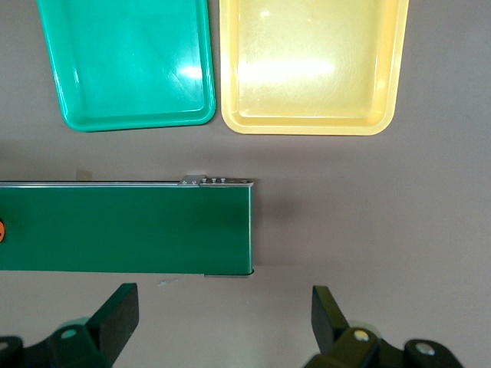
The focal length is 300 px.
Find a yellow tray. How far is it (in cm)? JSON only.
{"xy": [311, 67], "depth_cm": 46.3}
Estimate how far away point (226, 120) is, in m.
0.466
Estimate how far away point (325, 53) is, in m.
0.457
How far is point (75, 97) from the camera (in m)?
0.488
